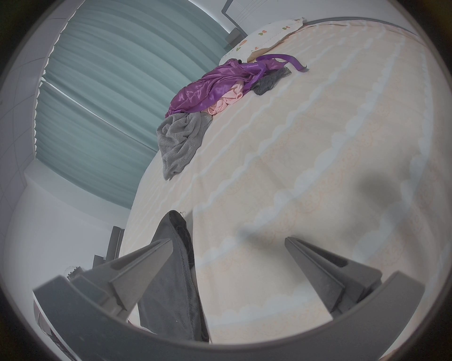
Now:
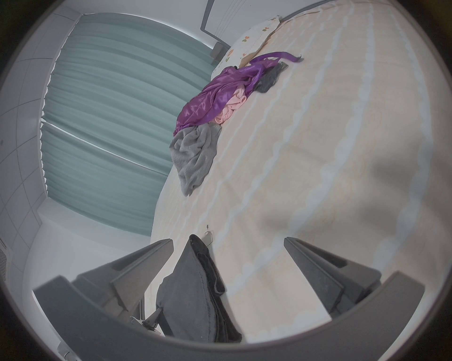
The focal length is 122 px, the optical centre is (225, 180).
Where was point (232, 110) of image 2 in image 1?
[227, 104]
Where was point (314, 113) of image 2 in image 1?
[293, 133]
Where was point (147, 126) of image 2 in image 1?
[145, 99]
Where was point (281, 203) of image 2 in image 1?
[235, 212]
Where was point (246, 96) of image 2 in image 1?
[243, 94]
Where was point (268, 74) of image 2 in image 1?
[269, 76]
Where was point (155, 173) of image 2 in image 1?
[145, 147]
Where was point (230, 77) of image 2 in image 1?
[231, 70]
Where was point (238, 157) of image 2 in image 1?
[216, 156]
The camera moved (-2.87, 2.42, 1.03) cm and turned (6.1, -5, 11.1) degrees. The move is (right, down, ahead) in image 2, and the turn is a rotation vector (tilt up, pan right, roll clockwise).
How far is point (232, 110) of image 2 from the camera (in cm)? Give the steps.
In image 1: (227, 104)
Lens distortion: too large to triangulate
Estimated depth ≈ 35.0 cm
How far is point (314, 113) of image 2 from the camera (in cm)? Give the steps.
In image 1: (293, 133)
Lens distortion: too large to triangulate
Estimated depth ≈ 12.1 cm
